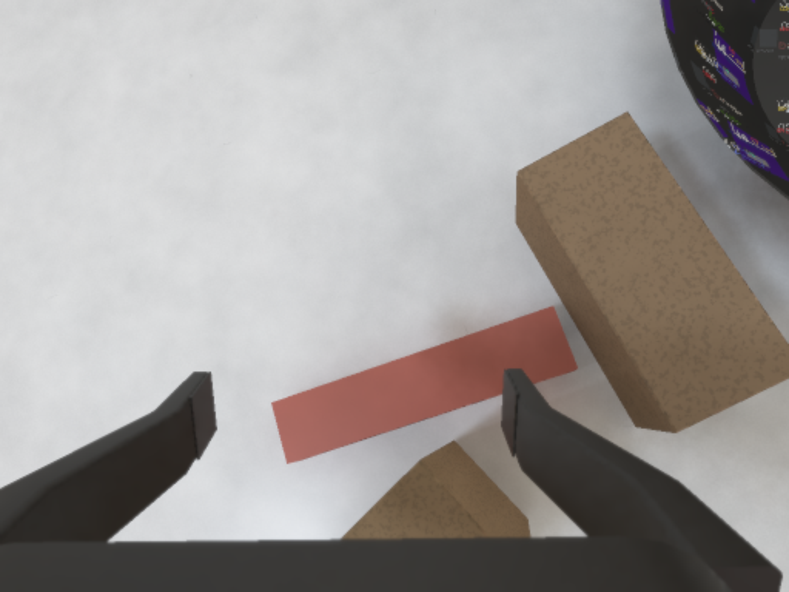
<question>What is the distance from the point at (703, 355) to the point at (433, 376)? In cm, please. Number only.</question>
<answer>11.4</answer>
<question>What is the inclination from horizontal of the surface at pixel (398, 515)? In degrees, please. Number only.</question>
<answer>0</answer>
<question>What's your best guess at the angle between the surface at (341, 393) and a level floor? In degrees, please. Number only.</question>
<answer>0</answer>
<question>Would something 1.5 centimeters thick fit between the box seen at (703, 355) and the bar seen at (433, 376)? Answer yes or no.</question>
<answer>no</answer>
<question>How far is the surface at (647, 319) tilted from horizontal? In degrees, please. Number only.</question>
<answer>0</answer>
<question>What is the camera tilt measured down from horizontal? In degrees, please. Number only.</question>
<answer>74</answer>
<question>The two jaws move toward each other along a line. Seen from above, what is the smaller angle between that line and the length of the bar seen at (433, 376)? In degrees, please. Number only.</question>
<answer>17</answer>
